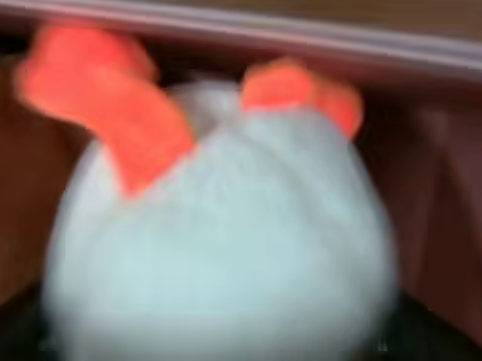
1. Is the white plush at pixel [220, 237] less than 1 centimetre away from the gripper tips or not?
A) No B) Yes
A
